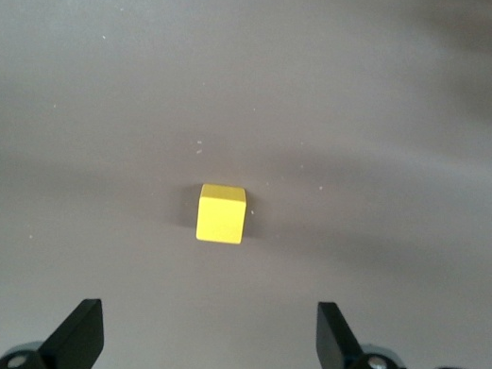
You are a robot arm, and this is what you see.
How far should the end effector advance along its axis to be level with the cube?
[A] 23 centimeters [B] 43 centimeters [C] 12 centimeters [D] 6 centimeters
A
